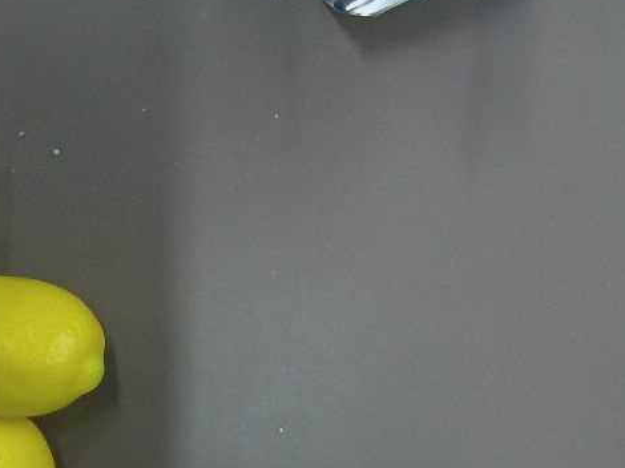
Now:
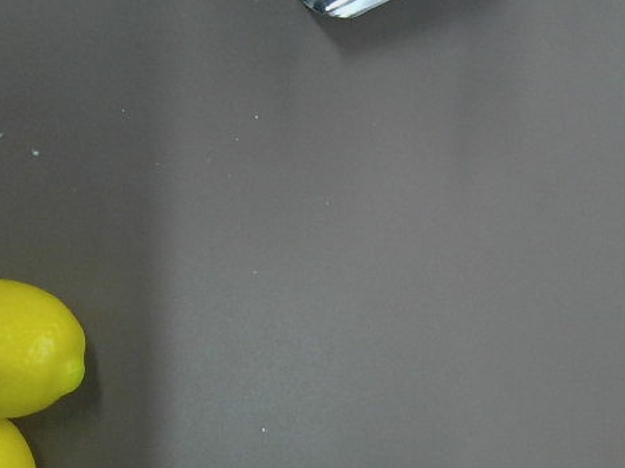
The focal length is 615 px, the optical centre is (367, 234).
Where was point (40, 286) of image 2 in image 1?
[60, 285]
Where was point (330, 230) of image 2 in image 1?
[349, 230]
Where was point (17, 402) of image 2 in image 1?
[38, 400]
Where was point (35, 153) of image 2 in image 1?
[55, 152]
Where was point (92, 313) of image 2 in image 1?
[111, 312]
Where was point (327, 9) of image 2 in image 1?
[348, 9]
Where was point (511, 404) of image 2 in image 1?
[530, 406]
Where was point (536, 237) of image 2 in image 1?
[556, 238]
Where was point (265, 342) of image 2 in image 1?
[283, 342]
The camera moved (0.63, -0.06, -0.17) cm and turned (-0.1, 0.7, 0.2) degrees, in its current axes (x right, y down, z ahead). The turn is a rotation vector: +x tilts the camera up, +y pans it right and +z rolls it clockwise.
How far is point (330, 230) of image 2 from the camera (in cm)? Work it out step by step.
Same point in image 1: (349, 230)
Lens distortion: small
With the camera's turn undone = (349, 230) rotated by (0.1, -0.7, -0.2) degrees = (341, 229)
Parallax in x = 341 - 330 = 11 px
Pixels from centre = 341 - 367 = -26 px
Depth = (focal length * move right - pixels from centre * move ahead) / parallax = (615 * 0.63 - (-26) * (-0.17)) / 11 = (387.45 - 4.42) / 11 = 383.03 / 11 = 34.8 cm
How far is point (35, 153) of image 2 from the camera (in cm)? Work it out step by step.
Same point in image 1: (55, 152)
Lens distortion: small
With the camera's turn undone = (55, 152) rotated by (0.1, -0.7, -0.2) degrees = (45, 151)
Parallax in x = 45 - 35 = 10 px
Pixels from centre = 45 - 367 = -322 px
Depth = (focal length * move right - pixels from centre * move ahead) / parallax = (615 * 0.63 - (-322) * (-0.17)) / 10 = (387.45 - 54.74) / 10 = 332.71 / 10 = 33.3 cm
